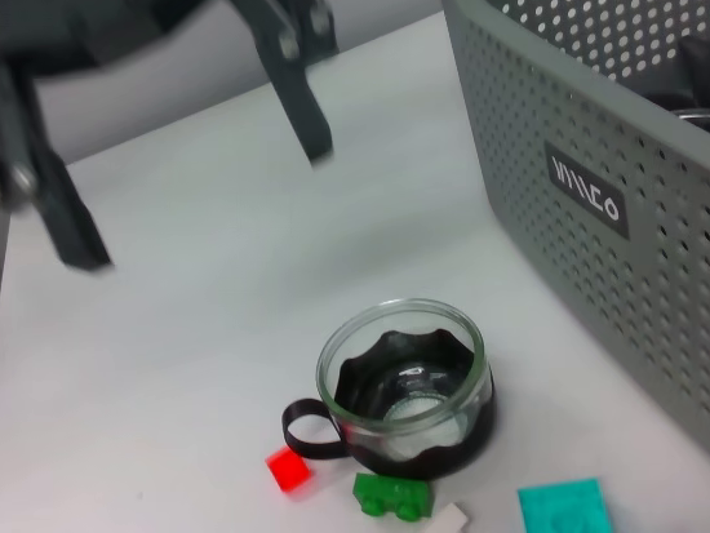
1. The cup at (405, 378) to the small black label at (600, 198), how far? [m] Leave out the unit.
0.133
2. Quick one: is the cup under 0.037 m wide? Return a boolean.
false
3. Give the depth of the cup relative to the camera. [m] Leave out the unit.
0.376
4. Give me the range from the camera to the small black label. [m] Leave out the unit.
0.293
